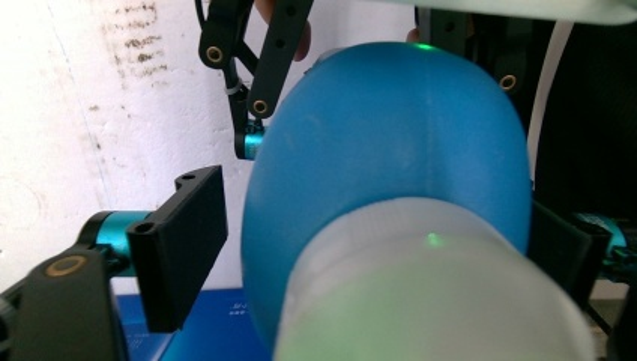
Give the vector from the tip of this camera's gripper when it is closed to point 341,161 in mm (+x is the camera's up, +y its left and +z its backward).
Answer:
(5, 6, 58)

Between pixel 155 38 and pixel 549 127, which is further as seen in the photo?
pixel 549 127

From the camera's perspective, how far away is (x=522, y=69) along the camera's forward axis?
0.108m

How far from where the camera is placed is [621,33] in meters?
0.243

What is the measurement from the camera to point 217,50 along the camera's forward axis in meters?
0.109

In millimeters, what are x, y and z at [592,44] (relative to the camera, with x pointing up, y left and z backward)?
(107, -215, -254)

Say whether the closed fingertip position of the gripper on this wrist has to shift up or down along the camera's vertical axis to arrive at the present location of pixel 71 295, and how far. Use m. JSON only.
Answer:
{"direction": "down", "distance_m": 0.018}

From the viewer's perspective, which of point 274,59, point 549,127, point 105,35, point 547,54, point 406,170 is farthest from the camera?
point 549,127

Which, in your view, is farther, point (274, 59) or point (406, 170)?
point (274, 59)

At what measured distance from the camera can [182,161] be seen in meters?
0.280

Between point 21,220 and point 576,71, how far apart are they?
497 mm

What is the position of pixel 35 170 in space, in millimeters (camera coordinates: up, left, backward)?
(9, 244, -279)

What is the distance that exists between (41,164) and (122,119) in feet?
0.277

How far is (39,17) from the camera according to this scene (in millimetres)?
243

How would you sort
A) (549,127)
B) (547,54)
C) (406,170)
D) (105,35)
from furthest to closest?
(549,127), (547,54), (105,35), (406,170)

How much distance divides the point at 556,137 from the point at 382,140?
12.65 inches

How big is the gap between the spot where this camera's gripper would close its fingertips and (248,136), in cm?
4.8

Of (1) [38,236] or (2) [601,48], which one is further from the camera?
(1) [38,236]

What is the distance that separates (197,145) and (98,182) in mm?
96

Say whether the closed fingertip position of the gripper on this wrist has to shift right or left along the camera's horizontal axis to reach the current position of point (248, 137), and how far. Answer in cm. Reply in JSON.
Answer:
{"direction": "left", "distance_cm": 3.8}

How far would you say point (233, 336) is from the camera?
0.262m

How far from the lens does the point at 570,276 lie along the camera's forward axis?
0.072 meters

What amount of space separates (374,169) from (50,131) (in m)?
0.319

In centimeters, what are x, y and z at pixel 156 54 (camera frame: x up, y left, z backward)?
(9.8, 12.6, -25.3)

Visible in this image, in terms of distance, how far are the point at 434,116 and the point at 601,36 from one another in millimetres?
297

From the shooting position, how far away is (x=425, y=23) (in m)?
0.099

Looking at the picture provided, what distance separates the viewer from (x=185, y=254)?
0.260 ft
